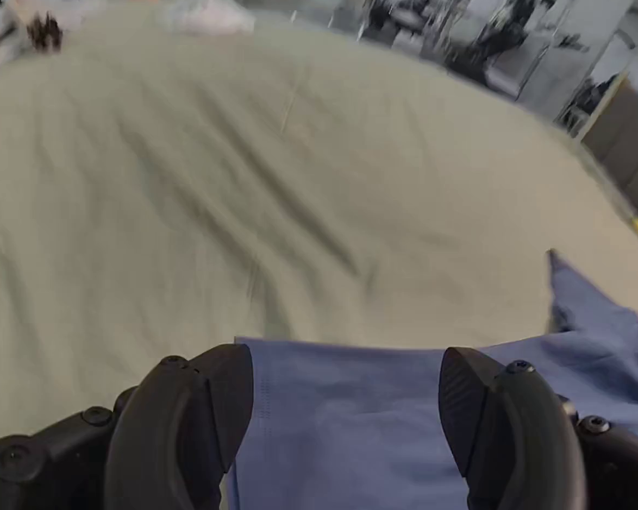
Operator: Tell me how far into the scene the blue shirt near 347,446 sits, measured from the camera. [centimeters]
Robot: 15.9
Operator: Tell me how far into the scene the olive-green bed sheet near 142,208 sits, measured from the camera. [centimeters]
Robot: 21.9
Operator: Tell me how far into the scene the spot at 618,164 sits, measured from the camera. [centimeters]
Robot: 68.6
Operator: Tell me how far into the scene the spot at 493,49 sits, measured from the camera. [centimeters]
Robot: 188.6
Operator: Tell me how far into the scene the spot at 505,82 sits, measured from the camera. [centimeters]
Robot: 198.2
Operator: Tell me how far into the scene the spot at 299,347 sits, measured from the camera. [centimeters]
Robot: 18.9
